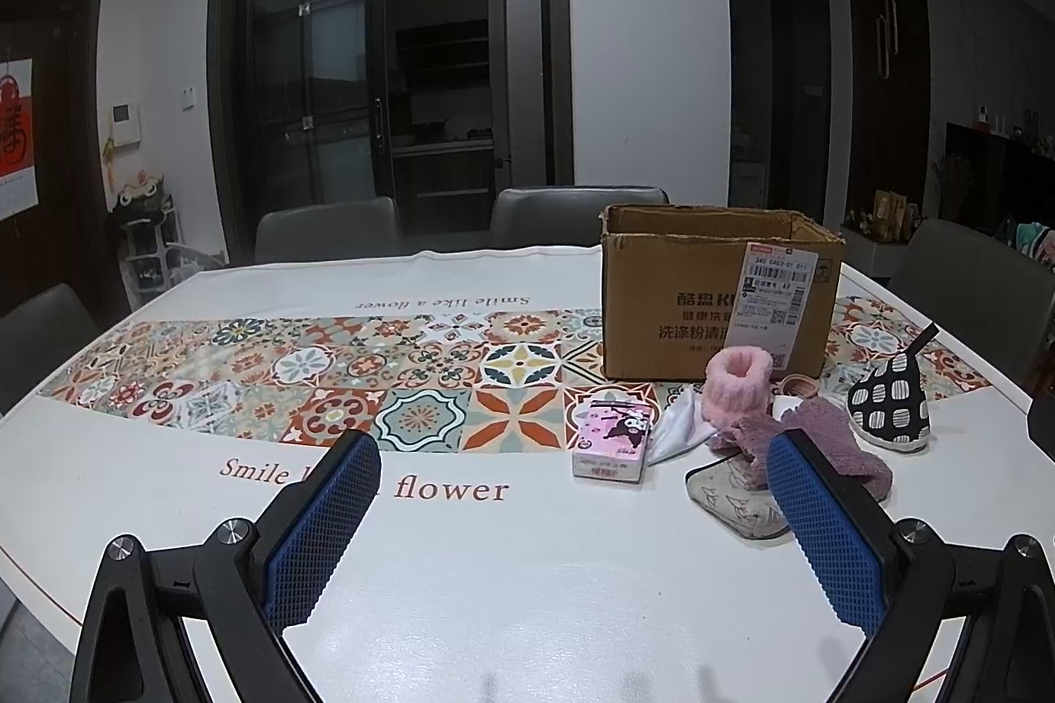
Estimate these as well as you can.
Prompt: Before the grasp: does the small pink tissue pack fit within a 20 mm grip aperture? Return a boolean.
Response: False

